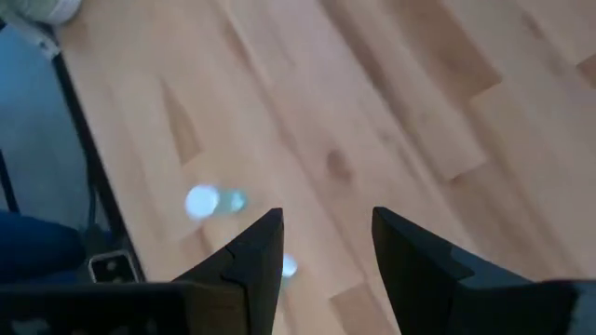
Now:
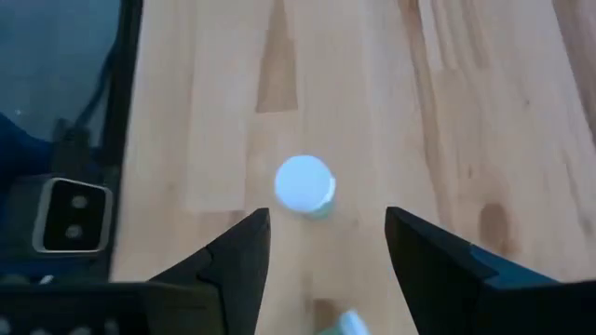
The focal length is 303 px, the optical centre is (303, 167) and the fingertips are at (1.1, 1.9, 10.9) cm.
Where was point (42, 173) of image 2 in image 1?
[83, 260]
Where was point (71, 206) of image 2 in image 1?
[107, 269]
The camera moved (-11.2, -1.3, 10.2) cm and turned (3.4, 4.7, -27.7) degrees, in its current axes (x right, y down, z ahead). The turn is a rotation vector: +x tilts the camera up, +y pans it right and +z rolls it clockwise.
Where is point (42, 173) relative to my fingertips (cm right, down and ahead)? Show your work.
Match in image 1: (83, 260)
Lens distortion: small
With the camera's turn undone = (83, 260) rotated by (-3.4, -4.7, 27.7) degrees = (16, 157)
Disparity in x = 16 - 42 = -26 px
Pixels from centre = 16 - 303 = -287 px
Depth = (focal length * move right - pixels from centre * move ahead) / disparity = (303 * (-11.2) - (-287) * 10.2) / (-26) = (-3393.6 - (-2927.4)) / (-26) = -466.2 / (-26) = 17.9 cm
Right of the camera ~ -15.7 cm
Down from the camera ~ 0.3 cm
Offset = (right, down, depth) - fingertips = (-15.7, 0.3, 17.9) - (1.1, 1.9, 10.9) = (-16.8, -1.6, 7.0) cm
Between the fingers? no
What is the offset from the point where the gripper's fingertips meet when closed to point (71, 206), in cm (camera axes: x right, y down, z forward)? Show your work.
Match in image 1: (107, 269)
Lens distortion: small
With the camera's turn undone = (107, 269) rotated by (-3.4, -4.7, 27.7) degrees = (35, 178)
Disparity in x = 35 - 71 = -36 px
Pixels from centre = 35 - 303 = -268 px
Depth = (focal length * move right - pixels from centre * move ahead) / disparity = (303 * (-11.2) - (-268) * 10.2) / (-36) = (-3393.6 - (-2733.6)) / (-36) = -660 / (-36) = 18.3 cm
Right of the camera ~ -14.2 cm
Down from the camera ~ 2.3 cm
Offset = (right, down, depth) - fingertips = (-14.2, 2.3, 18.3) - (1.1, 1.9, 10.9) = (-15.3, 0.4, 7.4) cm
Between the fingers? no
